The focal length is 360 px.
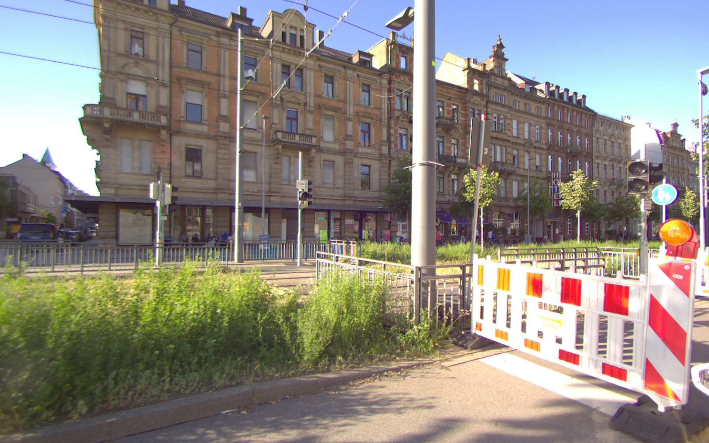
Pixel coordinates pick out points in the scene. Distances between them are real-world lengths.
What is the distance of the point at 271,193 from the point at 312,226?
4667 millimetres

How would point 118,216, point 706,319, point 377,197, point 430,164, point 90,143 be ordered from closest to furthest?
1. point 430,164
2. point 706,319
3. point 118,216
4. point 90,143
5. point 377,197

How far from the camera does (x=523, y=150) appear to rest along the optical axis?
4766cm

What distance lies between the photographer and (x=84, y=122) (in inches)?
935

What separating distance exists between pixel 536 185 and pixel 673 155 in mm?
52919

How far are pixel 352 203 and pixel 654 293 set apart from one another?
3113 centimetres

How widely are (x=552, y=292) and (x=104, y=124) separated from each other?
27.7 m

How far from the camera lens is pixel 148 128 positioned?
25.3 meters

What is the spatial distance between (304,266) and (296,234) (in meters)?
17.8

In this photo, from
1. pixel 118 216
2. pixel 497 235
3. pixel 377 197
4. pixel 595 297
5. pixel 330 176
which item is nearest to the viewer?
pixel 595 297

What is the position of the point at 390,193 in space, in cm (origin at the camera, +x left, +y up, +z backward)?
(-277, 239, -2984)

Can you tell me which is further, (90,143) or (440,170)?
(440,170)

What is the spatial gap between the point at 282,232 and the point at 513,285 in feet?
91.4

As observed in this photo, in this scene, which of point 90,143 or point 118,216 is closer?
point 118,216

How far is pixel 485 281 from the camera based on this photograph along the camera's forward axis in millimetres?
4584

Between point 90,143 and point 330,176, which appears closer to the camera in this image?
point 90,143

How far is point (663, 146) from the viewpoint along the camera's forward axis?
69.1 m

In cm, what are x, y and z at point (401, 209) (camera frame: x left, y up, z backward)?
(-383, 122, -3145)

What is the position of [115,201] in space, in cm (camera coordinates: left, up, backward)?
(1627, 147, -2447)

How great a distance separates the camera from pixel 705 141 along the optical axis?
12513 millimetres

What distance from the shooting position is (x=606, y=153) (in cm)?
5819

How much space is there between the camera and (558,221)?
51.2 metres

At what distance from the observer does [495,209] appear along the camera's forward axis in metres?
44.3
